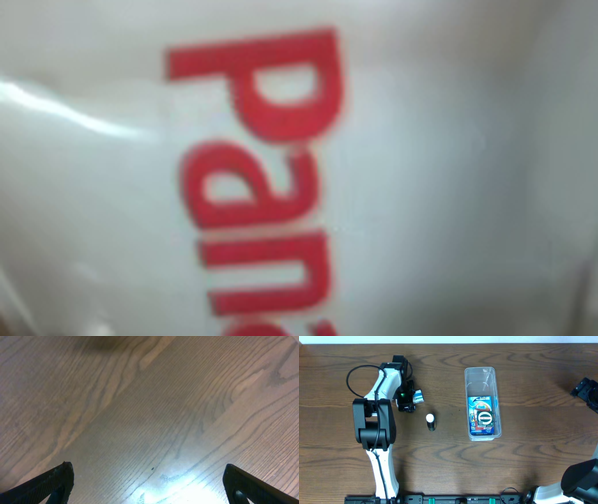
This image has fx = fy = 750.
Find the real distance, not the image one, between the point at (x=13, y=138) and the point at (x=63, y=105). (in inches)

roughly 0.2 inches

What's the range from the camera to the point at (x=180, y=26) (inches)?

roughly 2.0 inches

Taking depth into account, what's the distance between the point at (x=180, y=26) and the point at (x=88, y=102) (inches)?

roughly 0.3 inches

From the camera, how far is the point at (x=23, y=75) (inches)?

roughly 2.0 inches

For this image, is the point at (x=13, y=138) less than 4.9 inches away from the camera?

yes

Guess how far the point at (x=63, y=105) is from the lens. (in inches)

roughly 2.1 inches

